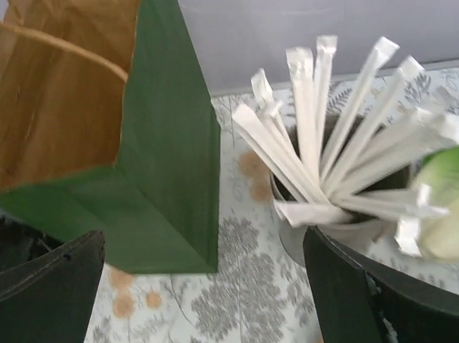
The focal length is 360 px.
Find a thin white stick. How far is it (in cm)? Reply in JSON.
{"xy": [384, 49], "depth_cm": 25.1}
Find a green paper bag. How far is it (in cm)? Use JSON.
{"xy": [78, 151], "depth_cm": 35.4}
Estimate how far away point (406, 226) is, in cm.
21.3
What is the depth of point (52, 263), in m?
0.10
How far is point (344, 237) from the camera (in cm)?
28.5
